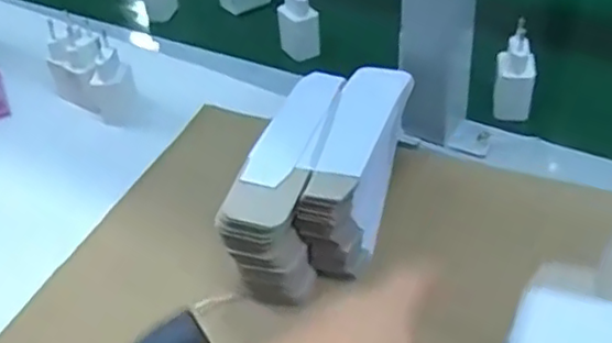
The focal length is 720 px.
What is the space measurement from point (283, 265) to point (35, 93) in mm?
337

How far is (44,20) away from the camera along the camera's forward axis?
62.2 centimetres

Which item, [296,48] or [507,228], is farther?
[296,48]

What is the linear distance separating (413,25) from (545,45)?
50.4 centimetres

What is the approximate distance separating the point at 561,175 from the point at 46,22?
0.446 metres

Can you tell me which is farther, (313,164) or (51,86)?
(51,86)

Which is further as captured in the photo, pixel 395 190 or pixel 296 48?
pixel 296 48

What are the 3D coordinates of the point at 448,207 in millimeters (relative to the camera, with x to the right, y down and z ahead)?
(120, 30, 607)

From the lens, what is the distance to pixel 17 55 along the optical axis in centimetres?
67.0

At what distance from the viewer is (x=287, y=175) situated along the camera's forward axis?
440 mm

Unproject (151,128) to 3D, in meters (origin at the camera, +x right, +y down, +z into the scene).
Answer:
(-0.140, -0.039, 0.642)

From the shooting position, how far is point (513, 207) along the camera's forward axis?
1.997 feet

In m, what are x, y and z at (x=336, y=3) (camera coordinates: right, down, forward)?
(0.086, -0.480, 2.043)

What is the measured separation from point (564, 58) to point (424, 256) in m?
0.489

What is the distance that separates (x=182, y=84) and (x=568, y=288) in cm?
40.1

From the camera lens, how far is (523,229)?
0.613 metres

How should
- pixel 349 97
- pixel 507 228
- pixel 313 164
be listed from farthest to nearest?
pixel 507 228 → pixel 349 97 → pixel 313 164

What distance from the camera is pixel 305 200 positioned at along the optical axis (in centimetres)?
42.8

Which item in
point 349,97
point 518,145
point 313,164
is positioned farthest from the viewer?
point 518,145

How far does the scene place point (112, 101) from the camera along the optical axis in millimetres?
620

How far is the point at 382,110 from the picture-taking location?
48.0 cm

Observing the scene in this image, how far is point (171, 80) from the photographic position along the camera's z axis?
636mm

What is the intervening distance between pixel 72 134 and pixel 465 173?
34.3cm
